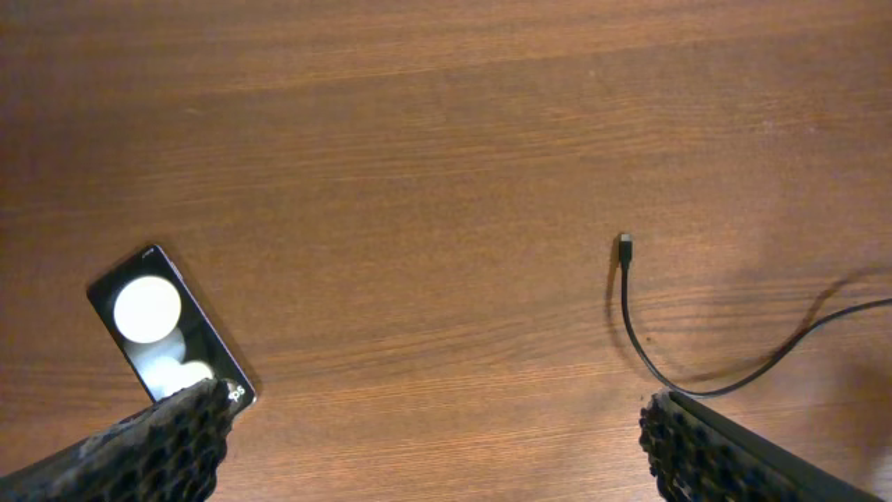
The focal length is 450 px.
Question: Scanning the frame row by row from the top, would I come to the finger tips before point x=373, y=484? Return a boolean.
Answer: true

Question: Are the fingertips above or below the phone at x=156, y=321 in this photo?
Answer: below

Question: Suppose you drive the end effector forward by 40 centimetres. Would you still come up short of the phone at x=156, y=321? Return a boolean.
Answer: false

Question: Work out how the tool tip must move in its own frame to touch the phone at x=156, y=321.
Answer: left by 24.6 centimetres; down by 14.9 centimetres; forward by 24.5 centimetres

